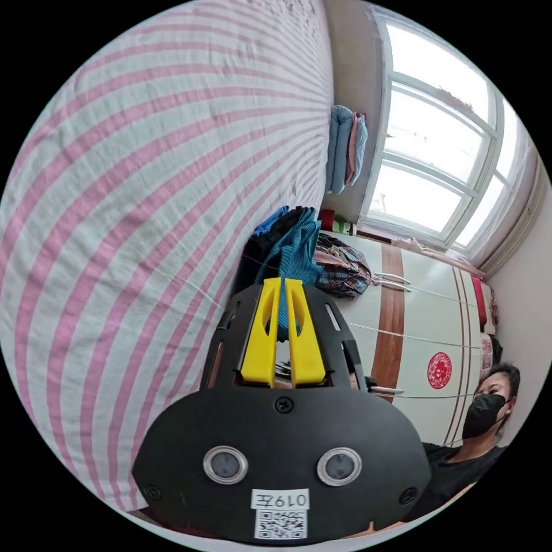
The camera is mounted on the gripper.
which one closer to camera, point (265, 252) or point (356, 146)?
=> Point (265, 252)
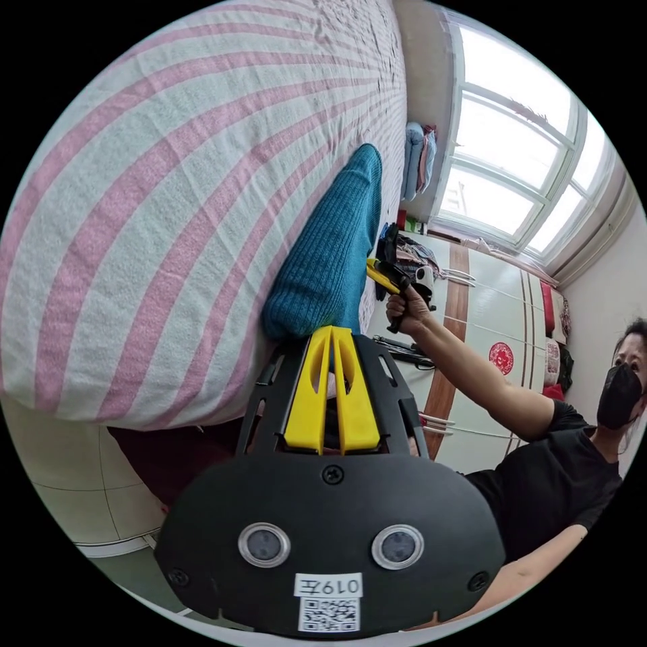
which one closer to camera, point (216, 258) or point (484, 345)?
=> Point (216, 258)
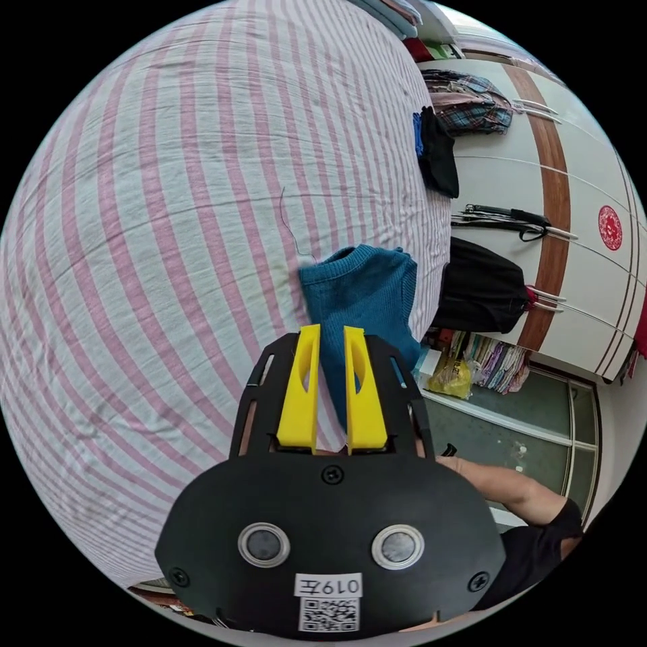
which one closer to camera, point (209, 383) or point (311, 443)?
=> Point (311, 443)
